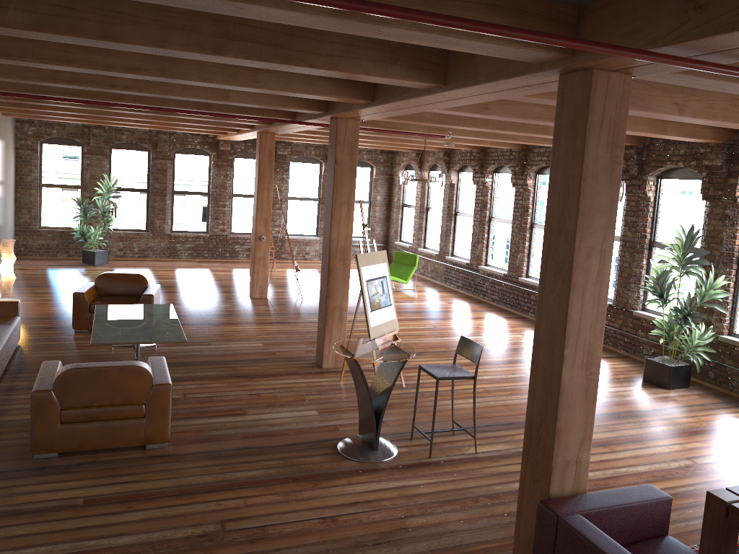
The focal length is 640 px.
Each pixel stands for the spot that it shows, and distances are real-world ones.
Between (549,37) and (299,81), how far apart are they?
3.55 m

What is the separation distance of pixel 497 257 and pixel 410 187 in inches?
183

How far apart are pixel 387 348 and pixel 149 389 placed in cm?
203

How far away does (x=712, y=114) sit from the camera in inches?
231

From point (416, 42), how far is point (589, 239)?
4.88 ft

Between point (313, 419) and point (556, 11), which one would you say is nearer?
point (556, 11)

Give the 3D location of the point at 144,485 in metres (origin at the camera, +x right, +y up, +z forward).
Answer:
(-1.68, -1.78, 4.77)

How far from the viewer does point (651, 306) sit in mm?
9446

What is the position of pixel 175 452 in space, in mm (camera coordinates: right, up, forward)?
(-1623, -1719, 5353)

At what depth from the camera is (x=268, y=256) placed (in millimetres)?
12005

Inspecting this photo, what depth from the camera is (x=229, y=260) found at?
16.6 metres

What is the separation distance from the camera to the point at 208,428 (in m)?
5.88

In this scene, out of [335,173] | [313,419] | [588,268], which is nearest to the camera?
[588,268]

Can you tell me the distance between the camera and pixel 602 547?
10.7 ft

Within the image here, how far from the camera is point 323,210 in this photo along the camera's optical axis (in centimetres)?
1740

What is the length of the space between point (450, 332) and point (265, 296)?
12.2ft

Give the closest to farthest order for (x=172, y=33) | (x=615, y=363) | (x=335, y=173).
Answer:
1. (x=172, y=33)
2. (x=335, y=173)
3. (x=615, y=363)

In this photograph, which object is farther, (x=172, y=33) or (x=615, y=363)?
(x=615, y=363)

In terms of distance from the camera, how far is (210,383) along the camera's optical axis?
23.4 feet

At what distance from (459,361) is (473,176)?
6.10 meters

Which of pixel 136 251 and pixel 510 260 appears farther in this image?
pixel 136 251

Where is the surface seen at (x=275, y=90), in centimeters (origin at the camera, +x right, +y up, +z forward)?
(-86, 143, 584)

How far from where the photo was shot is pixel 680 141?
346 inches
